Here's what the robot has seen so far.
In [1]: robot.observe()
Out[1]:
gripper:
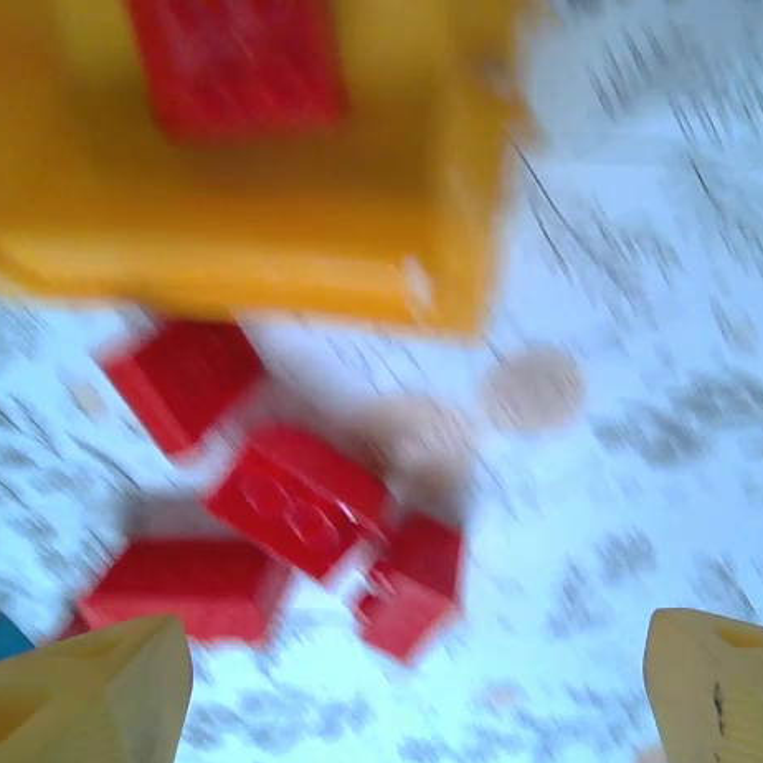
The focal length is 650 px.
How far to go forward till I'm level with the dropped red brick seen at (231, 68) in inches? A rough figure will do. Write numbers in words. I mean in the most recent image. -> three inches
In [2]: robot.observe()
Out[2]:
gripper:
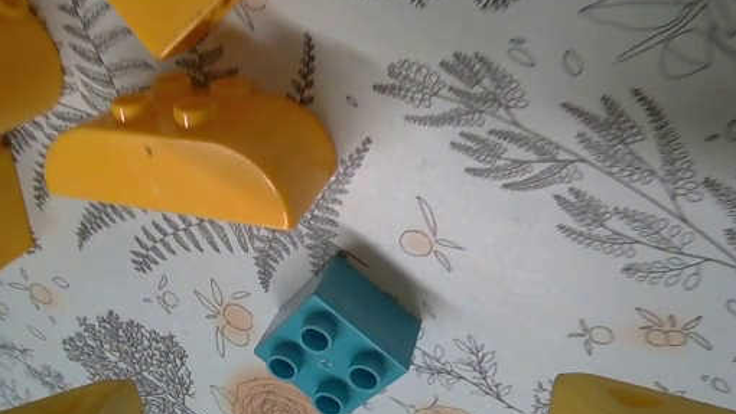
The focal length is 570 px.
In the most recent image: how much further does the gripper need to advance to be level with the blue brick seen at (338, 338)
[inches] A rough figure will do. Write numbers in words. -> two inches
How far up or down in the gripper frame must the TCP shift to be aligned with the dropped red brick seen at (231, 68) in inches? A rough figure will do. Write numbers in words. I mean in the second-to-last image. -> up by three inches
